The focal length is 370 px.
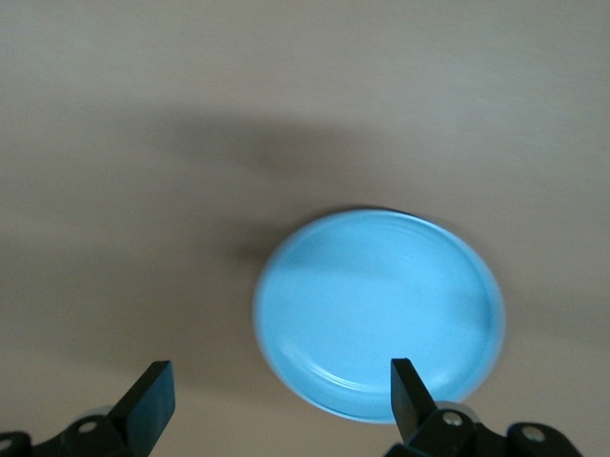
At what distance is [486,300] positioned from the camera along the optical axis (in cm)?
28.7

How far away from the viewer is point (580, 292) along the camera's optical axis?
0.961 feet

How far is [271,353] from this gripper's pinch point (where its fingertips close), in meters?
0.17

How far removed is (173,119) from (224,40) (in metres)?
0.07

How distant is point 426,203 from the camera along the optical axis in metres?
0.29

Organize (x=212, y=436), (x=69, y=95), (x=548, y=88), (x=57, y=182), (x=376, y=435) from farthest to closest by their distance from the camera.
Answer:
(x=212, y=436) > (x=376, y=435) > (x=57, y=182) > (x=69, y=95) > (x=548, y=88)

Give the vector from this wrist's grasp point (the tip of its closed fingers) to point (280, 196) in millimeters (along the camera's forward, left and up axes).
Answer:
(142, 11, 87)

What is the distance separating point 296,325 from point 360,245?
0.10m

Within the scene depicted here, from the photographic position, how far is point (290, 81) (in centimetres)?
28.0

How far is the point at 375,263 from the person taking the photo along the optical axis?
304mm

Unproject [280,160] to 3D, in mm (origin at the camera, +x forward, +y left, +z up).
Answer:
(298, 21, 56)

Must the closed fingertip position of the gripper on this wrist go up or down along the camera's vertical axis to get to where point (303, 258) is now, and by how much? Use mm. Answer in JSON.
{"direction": "up", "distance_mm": 36}

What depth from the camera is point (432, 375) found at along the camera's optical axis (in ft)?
1.06

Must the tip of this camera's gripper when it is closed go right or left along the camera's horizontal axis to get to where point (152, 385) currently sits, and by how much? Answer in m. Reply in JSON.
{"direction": "left", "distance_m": 0.043}

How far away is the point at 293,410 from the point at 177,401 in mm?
124

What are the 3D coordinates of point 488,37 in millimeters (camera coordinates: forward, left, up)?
(253, -126, 134)

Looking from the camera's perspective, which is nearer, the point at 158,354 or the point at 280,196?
the point at 280,196

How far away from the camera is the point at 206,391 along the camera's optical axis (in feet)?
1.24

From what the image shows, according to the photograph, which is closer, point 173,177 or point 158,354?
point 173,177

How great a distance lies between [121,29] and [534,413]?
1.571 feet

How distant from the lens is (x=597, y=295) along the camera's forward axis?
0.29 m

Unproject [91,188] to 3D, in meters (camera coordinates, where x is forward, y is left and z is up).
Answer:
(0.330, 0.195, 0.038)

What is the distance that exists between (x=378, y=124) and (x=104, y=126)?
0.23m

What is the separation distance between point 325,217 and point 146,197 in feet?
0.52

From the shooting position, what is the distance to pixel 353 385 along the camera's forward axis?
0.34 metres

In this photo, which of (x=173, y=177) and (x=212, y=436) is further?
(x=212, y=436)

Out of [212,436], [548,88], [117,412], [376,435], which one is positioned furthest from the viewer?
[212,436]
